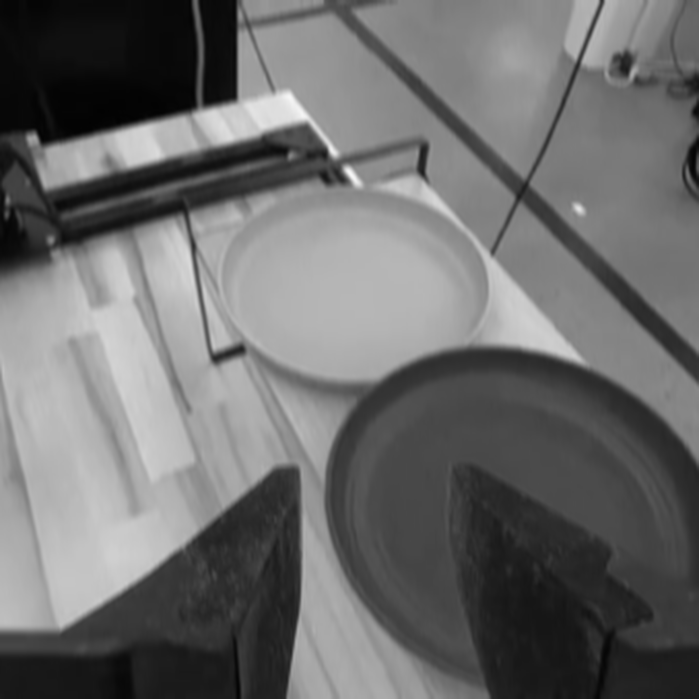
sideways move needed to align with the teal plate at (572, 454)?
Right 12.8 centimetres.

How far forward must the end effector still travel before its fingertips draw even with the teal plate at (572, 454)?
23.5 centimetres.

